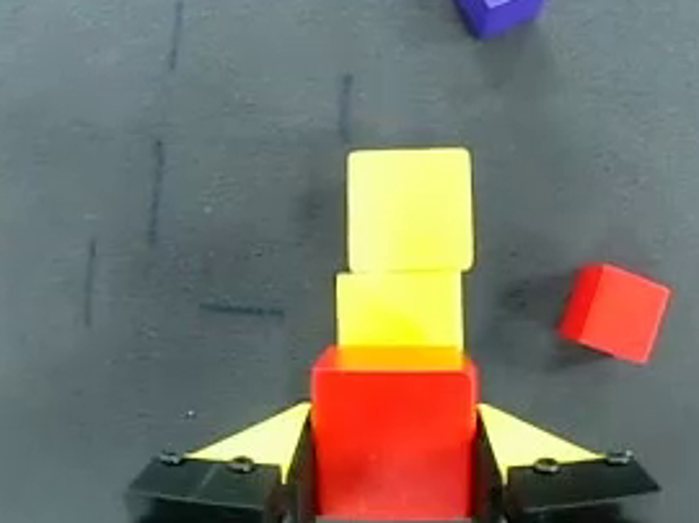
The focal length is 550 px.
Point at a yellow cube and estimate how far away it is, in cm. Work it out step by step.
Position in the image: (405, 195)
Edges: (349, 212), (471, 209)
Size in pixels = sqrt((471 - 349)^2 + (212 - 209)^2) = 122 px
Physical size: about 3.0 cm
Distance = focal length * physical size / size in pixels = 550 * 3.0 / 122 = 13.5 cm
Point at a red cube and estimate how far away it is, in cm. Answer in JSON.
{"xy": [617, 309], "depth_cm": 18.8}
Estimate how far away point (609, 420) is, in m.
0.210
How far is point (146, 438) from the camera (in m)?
0.214
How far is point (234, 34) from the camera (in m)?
0.238
